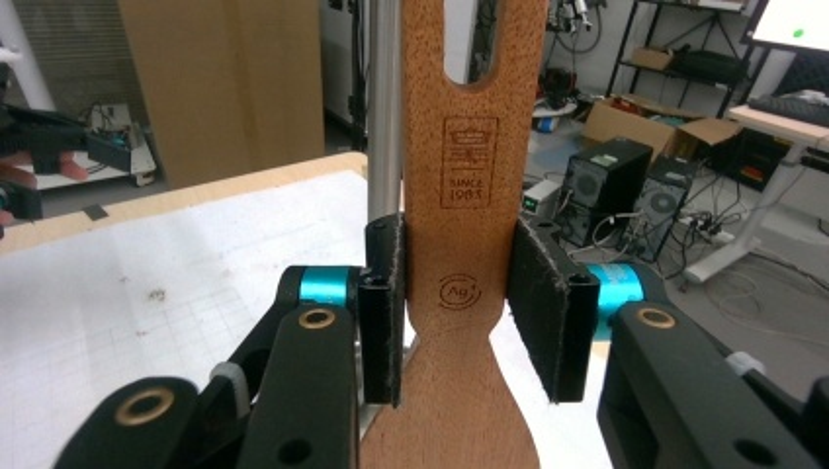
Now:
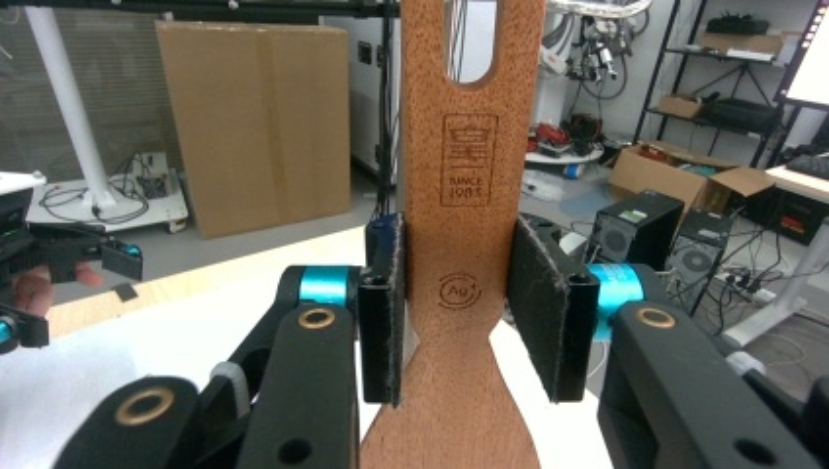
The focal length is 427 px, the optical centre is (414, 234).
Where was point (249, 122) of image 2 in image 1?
[215, 68]
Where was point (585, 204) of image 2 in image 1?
[559, 156]
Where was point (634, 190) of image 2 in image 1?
[606, 139]
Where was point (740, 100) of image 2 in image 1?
[709, 52]
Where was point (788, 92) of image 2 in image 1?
[755, 34]
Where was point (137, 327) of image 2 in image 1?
[110, 239]
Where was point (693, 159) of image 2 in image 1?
[662, 110]
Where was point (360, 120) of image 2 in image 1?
[333, 71]
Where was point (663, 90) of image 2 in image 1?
[636, 43]
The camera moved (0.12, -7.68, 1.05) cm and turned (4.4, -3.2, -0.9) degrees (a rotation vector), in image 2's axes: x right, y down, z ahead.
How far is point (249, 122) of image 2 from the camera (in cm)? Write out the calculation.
In image 1: (215, 68)
Lens distortion: small
Without the rotation = (215, 68) rotated by (-4.4, 3.2, 0.9) degrees = (250, 105)
Parallax in y = 105 - 122 = -17 px
Pixels from centre = 105 - 234 = -129 px
Depth = (focal length × move down - pixels from centre × move ahead) / parallax = (427 × (-7.68) - (-129) × 1.05) / (-17) = (-3279.36 - (-135.45)) / (-17) = -3143.91 / (-17) = 184.9 cm
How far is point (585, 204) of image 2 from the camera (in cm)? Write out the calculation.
In image 1: (559, 156)
Lens distortion: small
Without the rotation = (559, 156) rotated by (-4.4, 3.2, 0.9) degrees = (585, 191)
Parallax in y = 191 - 204 = -13 px
Pixels from centre = 191 - 234 = -43 px
Depth = (focal length × move down - pixels from centre × move ahead) / parallax = (427 × (-7.68) - (-43) × 1.05) / (-13) = (-3279.36 - (-45.15)) / (-13) = -3234.21 / (-13) = 248.8 cm
